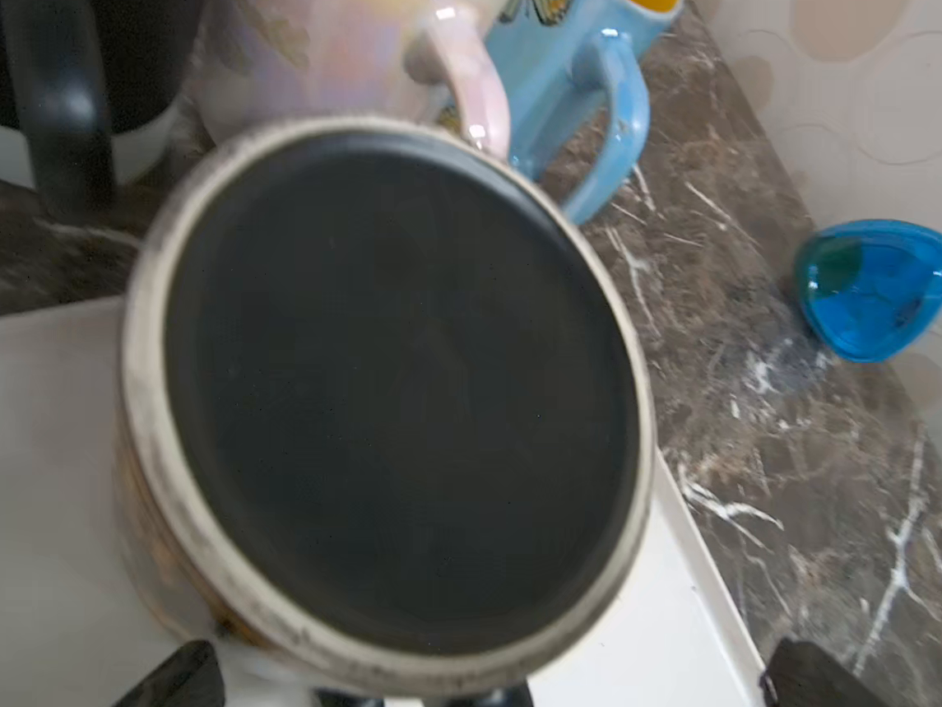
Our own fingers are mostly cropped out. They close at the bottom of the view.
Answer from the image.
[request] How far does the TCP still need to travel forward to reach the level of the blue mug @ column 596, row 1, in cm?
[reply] roughly 16.2 cm
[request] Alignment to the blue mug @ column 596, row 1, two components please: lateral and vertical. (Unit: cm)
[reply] 3.7 cm to the right and 10.7 cm up
